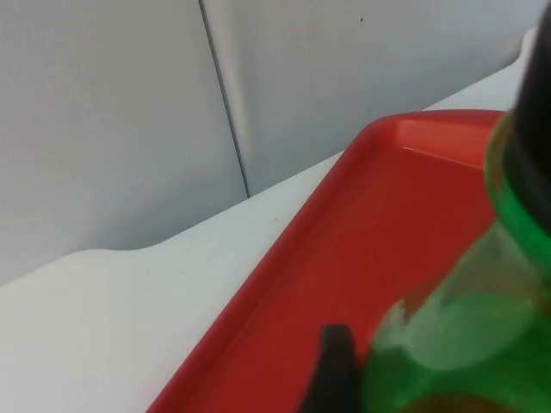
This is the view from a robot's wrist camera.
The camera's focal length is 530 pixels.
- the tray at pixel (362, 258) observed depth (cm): 32
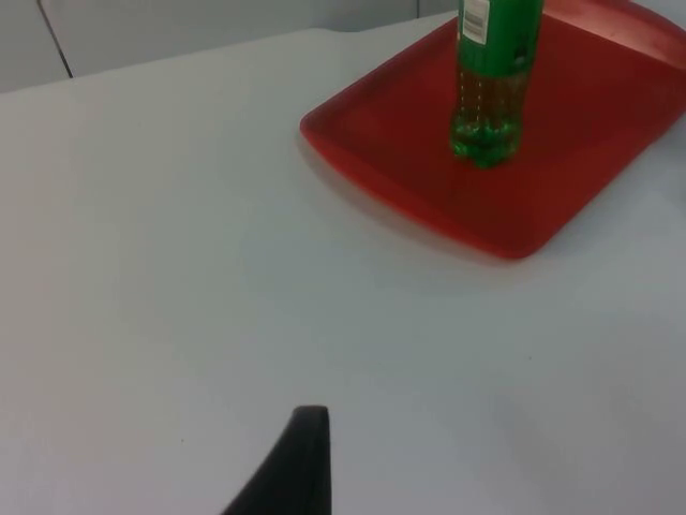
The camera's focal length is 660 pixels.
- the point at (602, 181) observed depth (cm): 55
